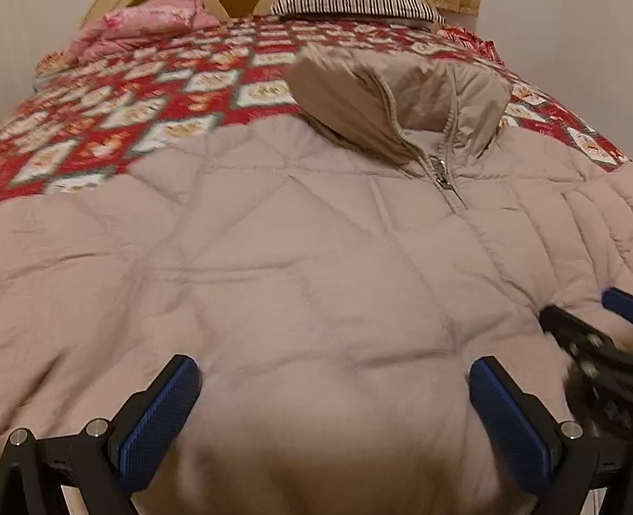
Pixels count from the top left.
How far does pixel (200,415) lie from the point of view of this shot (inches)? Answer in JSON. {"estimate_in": 3.6}
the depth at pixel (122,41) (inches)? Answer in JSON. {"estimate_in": 31.8}
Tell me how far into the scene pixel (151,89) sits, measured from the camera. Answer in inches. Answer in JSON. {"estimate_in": 17.0}
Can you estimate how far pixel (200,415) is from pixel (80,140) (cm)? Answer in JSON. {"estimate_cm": 38.7}
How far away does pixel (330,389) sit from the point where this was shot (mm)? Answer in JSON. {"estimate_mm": 98}
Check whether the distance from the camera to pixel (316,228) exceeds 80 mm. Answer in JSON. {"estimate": true}
